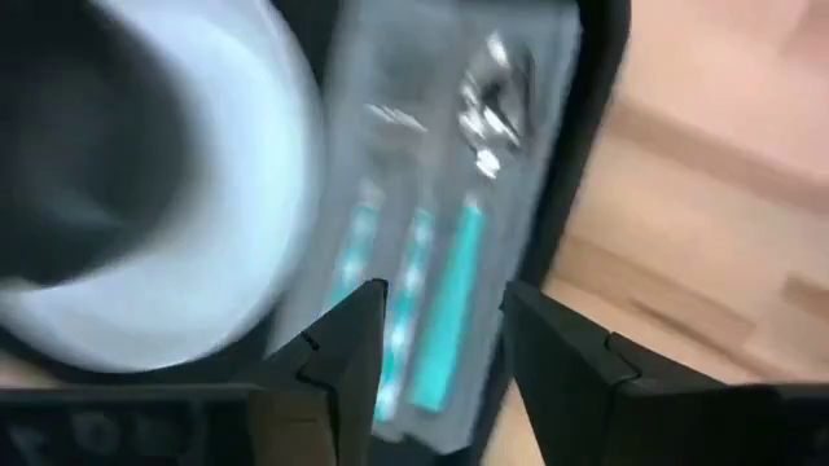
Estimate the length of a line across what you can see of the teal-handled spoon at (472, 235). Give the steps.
Actual size ≈ 18.7 cm
Endpoints: (443, 407), (505, 42)
Size in pixels = √((505 − 443)² + (407 − 42)²) = 370 px
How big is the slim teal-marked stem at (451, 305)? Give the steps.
Actual size ≈ 11.3 cm
Endpoints: (424, 408), (478, 203)
Size in pixels = √((478 − 424)² + (408 − 203)²) = 212 px
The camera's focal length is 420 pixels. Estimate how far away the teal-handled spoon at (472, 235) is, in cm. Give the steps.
Depth = focal length × actual size / size in pixels = 420 × 18.7 / 370 = 21.2 cm
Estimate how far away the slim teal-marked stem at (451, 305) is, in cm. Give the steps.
Depth = focal length × actual size / size in pixels = 420 × 11.3 / 212 = 22.4 cm
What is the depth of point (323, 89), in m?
0.23
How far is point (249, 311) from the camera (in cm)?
23.8
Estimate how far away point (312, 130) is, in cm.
22.5
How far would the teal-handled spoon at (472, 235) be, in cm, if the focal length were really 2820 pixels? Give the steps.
Depth = focal length × actual size / size in pixels = 2820 × 18.7 / 370 = 142.5 cm
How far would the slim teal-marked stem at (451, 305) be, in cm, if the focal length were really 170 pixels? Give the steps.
Depth = focal length × actual size / size in pixels = 170 × 11.3 / 212 = 9.1 cm
